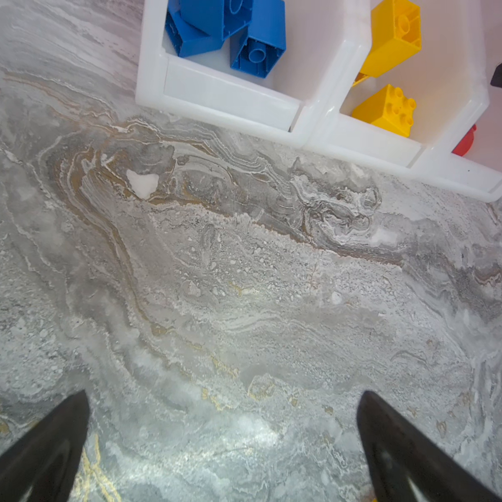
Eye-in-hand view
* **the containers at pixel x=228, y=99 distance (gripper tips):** 161 mm
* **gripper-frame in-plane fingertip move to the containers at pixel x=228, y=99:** right: 6 mm, then up: 85 mm
